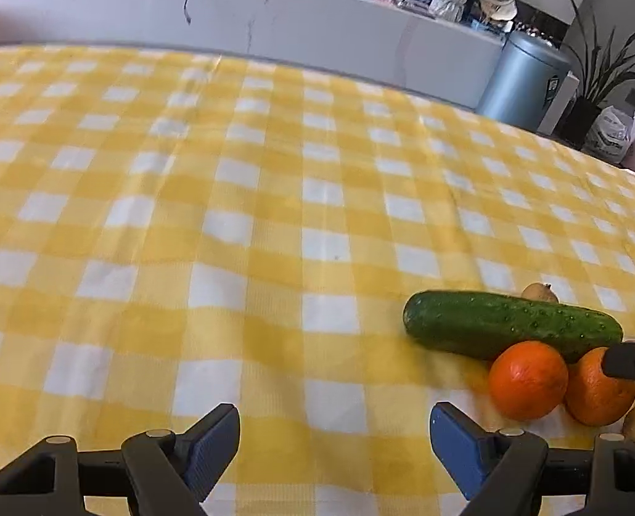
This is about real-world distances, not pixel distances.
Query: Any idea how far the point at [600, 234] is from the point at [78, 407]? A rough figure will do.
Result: 47 cm
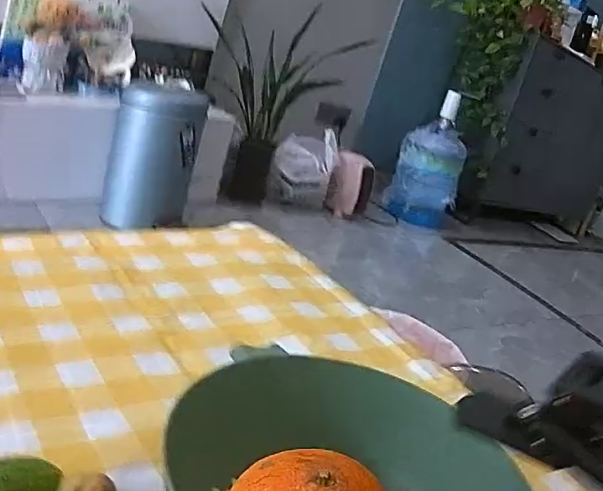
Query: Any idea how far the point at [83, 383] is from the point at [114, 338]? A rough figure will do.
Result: 7 cm
